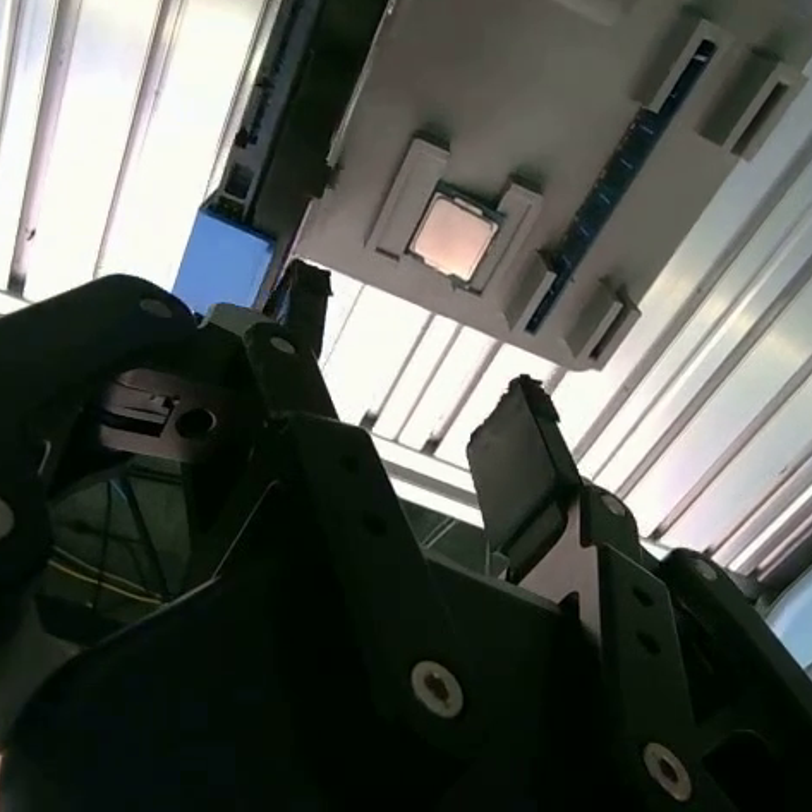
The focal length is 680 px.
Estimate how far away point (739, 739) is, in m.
0.093
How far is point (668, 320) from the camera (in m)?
0.352
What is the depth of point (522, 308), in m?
0.321
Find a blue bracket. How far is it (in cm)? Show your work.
Position in the image: (222, 261)
Edges: (184, 254), (260, 284)
Size in pixels = √((260 - 184)² + (284 - 254)²) = 82 px
True size ≈ 2.1 cm
Depth = focal length × true size / size in pixels = 680 × 2.1 / 82 = 17.4 cm
